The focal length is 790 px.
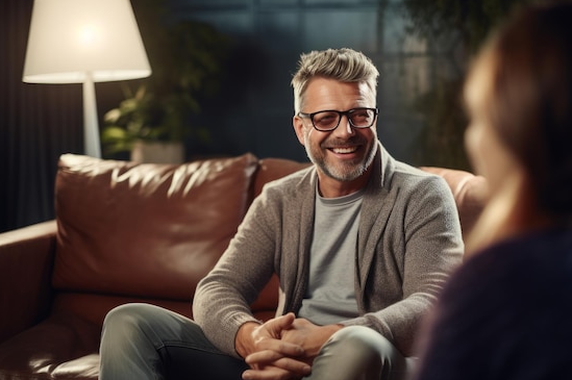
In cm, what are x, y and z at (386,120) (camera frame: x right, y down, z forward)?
(56, -39, 444)

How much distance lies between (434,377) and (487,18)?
3.26m

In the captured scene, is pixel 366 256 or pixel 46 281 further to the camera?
pixel 46 281

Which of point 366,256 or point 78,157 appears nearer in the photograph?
point 366,256

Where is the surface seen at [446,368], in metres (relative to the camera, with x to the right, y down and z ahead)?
(0.13, 0.15, 0.65)

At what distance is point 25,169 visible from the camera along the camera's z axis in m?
3.82

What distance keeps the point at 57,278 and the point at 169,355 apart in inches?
30.6

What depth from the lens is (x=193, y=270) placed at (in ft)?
7.28

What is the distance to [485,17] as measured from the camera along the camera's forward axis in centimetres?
367

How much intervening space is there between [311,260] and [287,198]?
0.17 m

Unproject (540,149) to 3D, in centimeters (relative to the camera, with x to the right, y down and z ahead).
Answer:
(21, -3, 64)

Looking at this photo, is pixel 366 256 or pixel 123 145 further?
pixel 123 145

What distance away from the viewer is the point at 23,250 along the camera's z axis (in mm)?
2286

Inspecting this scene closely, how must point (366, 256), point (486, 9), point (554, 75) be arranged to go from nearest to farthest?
point (554, 75) < point (366, 256) < point (486, 9)

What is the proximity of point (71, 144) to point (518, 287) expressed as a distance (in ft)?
12.5

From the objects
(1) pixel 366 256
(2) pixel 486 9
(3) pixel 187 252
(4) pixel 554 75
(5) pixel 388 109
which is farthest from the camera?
(5) pixel 388 109

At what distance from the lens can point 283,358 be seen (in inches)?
60.9

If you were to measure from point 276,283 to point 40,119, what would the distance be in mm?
2183

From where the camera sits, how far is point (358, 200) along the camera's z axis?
1.86 meters

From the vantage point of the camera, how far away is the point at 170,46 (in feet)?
13.8

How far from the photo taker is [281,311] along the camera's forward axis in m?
1.87

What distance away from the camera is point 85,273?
91.9 inches

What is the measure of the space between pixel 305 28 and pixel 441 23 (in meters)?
0.89
